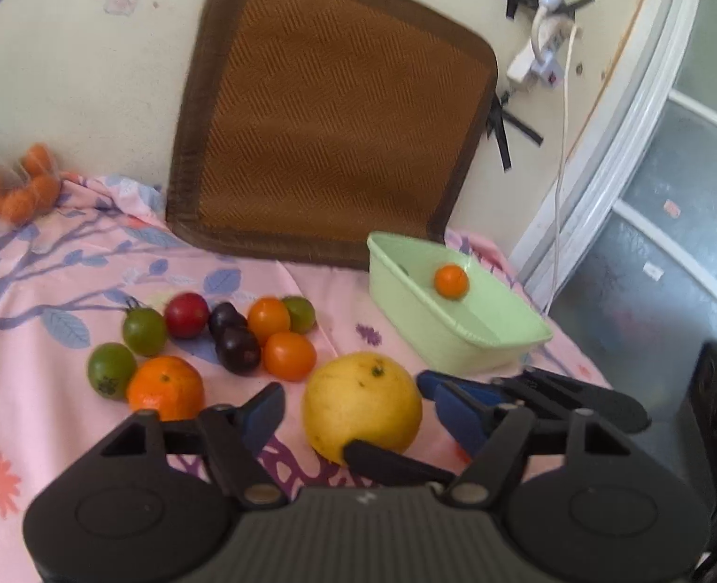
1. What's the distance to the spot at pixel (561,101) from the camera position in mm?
486mm.
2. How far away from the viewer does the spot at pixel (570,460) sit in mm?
61mm.
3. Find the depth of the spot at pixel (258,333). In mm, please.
213mm.
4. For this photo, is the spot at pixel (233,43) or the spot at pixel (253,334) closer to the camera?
The spot at pixel (253,334).
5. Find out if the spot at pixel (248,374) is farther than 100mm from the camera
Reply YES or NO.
YES.
